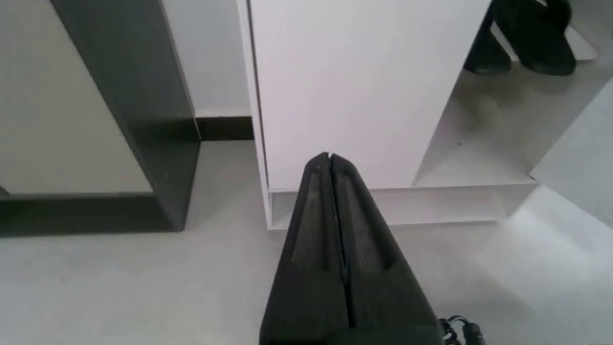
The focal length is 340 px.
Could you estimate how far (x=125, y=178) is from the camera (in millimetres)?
465

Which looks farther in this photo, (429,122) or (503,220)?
(503,220)

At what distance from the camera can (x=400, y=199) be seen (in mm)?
607

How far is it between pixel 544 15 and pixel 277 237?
499 millimetres

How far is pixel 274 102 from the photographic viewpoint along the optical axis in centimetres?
37.7

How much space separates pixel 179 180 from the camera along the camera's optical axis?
0.579m

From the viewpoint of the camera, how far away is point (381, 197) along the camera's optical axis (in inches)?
23.94

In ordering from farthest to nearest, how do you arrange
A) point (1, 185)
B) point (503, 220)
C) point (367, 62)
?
point (503, 220), point (1, 185), point (367, 62)

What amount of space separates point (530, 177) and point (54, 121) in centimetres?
65.1

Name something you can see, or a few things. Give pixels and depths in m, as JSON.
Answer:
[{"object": "closed door", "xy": [366, 81], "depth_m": 0.360}]

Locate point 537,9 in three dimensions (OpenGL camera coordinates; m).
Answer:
(0.302, 0.212, -0.452)

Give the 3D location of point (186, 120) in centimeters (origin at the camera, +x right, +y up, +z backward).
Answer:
(-22.3, 9.6, -63.5)

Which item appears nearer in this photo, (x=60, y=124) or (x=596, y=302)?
(x=60, y=124)

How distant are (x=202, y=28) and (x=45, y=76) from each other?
274mm

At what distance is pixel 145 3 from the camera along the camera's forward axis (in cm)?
46.0

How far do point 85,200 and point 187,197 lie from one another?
16.3 cm

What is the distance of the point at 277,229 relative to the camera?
23.77 inches

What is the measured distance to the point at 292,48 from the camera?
32.8 centimetres
